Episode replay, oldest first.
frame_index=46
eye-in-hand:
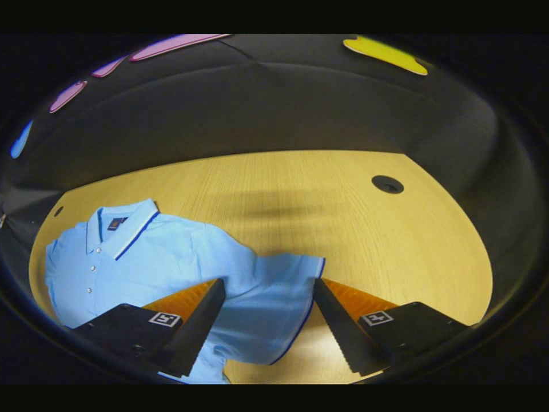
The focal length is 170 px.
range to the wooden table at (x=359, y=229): 19.9 centimeters
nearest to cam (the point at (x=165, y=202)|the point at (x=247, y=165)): the point at (x=165, y=202)
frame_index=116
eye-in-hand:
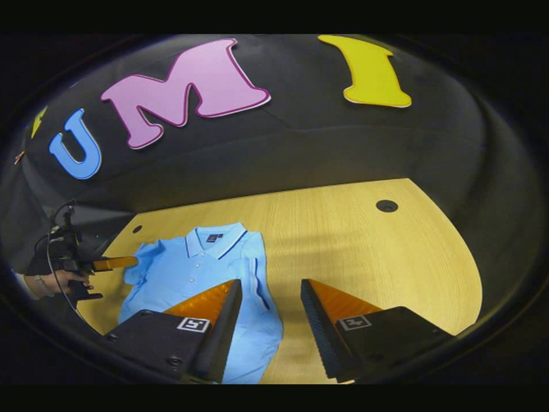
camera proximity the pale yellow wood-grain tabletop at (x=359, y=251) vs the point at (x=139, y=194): the pale yellow wood-grain tabletop at (x=359, y=251)
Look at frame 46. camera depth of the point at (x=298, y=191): 25.1 centimeters
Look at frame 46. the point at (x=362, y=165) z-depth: 31.4 centimeters
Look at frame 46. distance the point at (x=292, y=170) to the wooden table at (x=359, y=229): 15.8 centimeters
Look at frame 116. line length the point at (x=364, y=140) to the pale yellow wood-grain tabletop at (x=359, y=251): 30.8 centimeters
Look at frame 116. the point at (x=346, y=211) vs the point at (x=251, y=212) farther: the point at (x=251, y=212)
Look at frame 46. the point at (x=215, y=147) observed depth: 33.0 centimeters
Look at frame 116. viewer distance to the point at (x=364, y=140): 36.7 centimeters
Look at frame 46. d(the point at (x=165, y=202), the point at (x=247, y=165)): 16.9 centimeters
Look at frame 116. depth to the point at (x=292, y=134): 37.1 centimeters
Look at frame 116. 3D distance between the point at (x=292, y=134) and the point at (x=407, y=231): 37.0 centimeters
